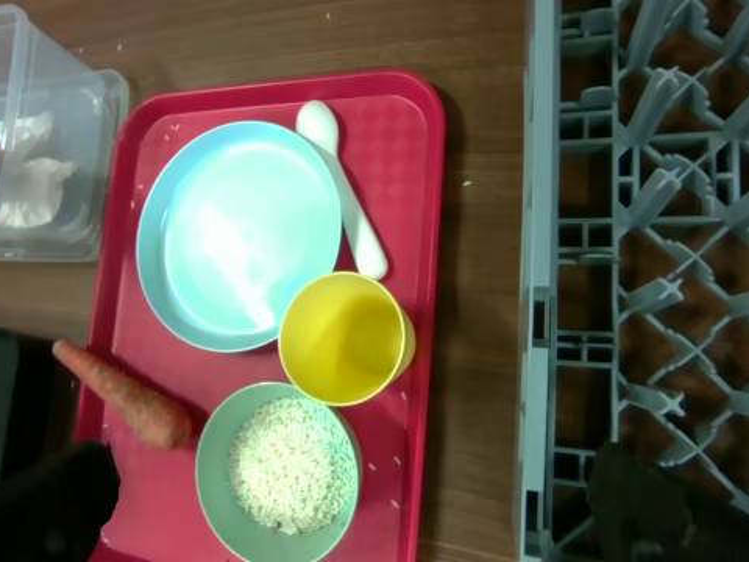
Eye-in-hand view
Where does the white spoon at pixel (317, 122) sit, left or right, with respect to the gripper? left
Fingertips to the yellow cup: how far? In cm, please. 26.5
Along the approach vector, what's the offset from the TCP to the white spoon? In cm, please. 33.8
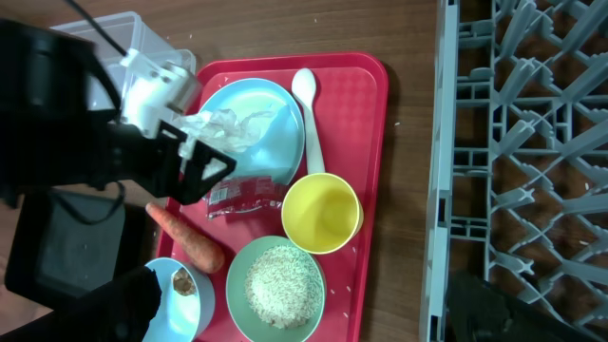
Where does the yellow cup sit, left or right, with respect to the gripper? right
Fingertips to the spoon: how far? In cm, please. 34.4
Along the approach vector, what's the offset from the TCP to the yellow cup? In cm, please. 23.8
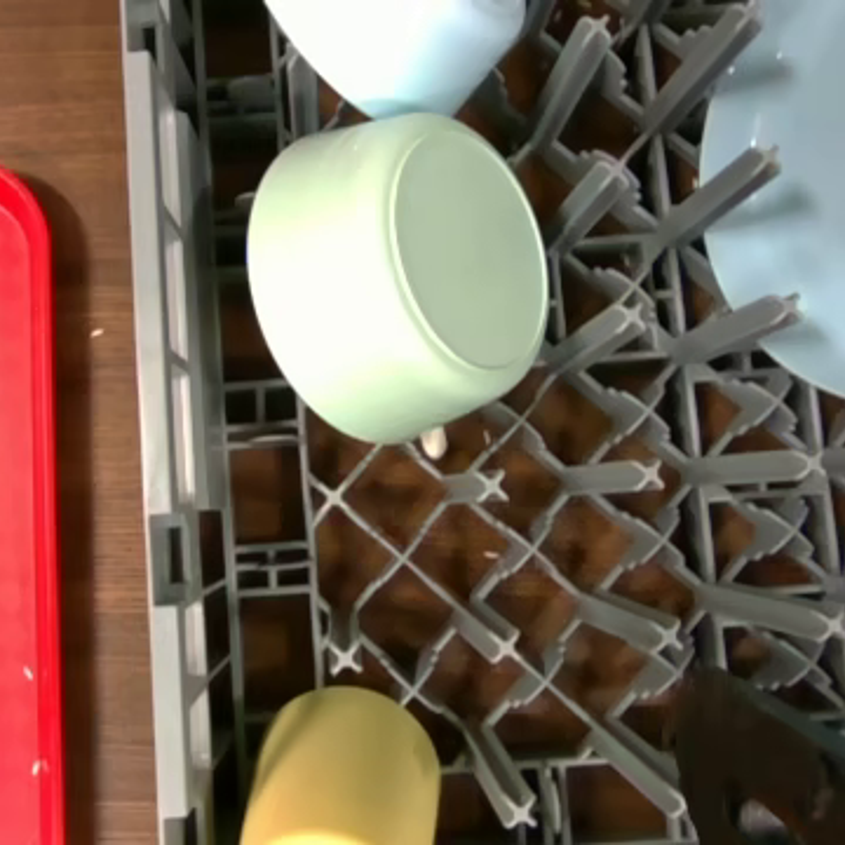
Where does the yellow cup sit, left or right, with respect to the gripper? right
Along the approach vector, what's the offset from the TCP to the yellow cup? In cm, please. 11.7
